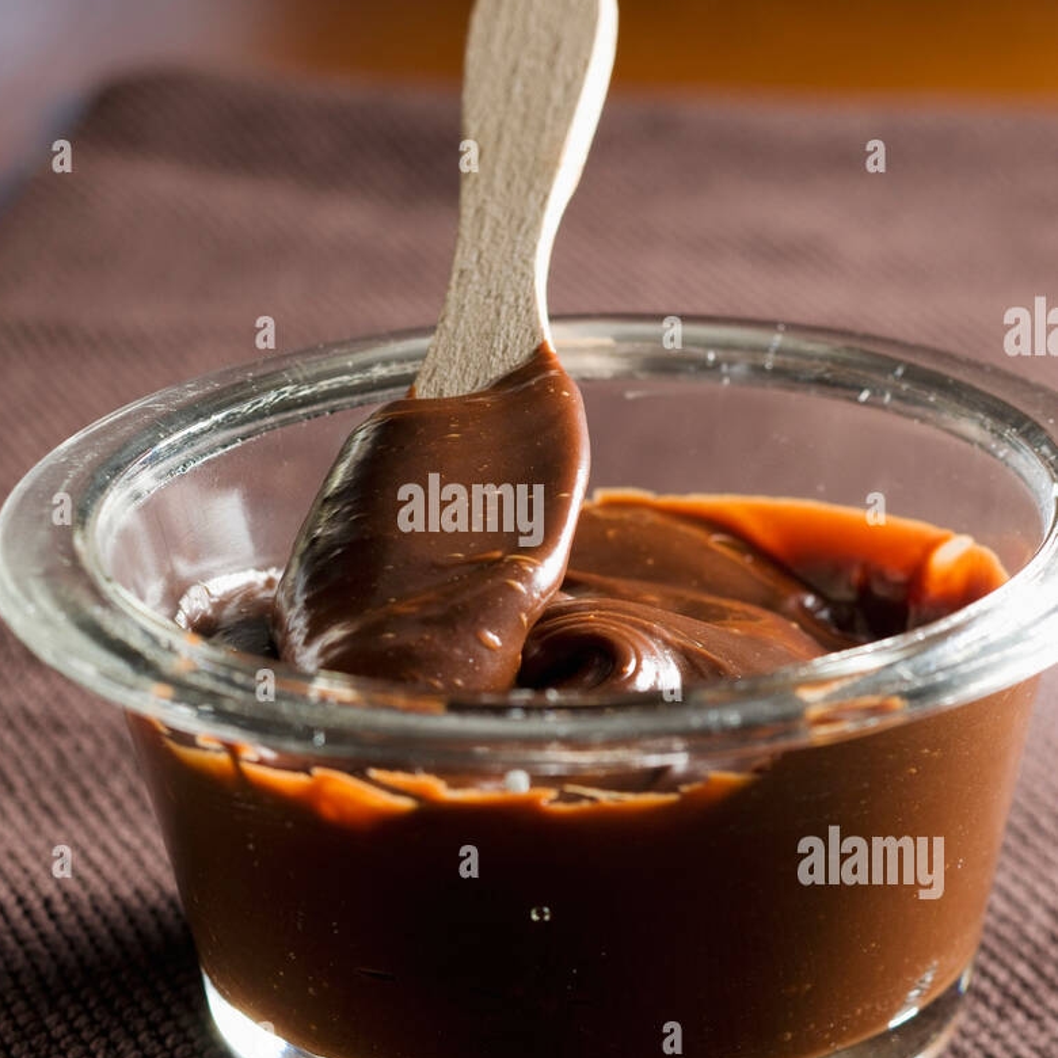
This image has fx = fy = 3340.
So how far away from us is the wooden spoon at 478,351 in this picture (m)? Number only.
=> 0.310
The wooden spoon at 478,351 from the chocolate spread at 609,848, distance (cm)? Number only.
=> 6.2
